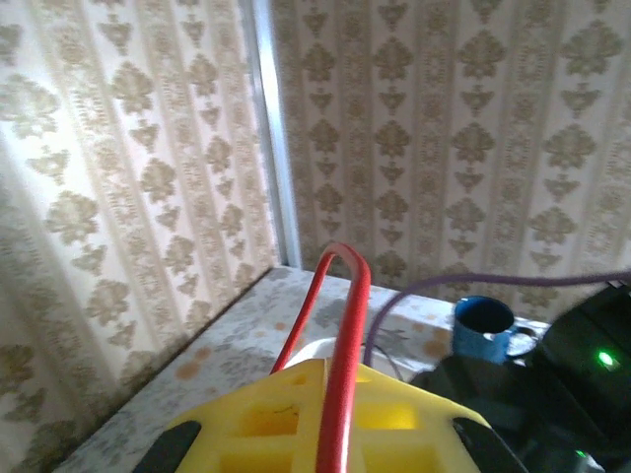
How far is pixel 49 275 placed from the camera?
1.557ft

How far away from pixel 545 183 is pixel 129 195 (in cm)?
64.6

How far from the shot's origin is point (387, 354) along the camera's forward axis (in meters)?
0.627

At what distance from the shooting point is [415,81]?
641 millimetres

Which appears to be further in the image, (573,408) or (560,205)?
(560,205)

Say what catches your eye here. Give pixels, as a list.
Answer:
- red strand (345,325)

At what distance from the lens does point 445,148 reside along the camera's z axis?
666mm

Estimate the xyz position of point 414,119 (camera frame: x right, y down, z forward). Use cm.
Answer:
(16.7, -20.5, 67.0)

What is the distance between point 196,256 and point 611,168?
68.4 centimetres

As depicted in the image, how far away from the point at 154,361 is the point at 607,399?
24.53 inches

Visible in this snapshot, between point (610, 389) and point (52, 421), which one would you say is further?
point (52, 421)

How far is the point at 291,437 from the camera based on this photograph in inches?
2.40

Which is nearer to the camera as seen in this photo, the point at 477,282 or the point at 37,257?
the point at 37,257

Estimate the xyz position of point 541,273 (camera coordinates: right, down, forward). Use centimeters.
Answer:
(39.8, 6.5, 68.1)

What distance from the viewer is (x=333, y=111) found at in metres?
0.735

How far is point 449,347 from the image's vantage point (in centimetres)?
63.1

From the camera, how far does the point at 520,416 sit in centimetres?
21.9

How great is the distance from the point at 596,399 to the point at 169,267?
0.592 m
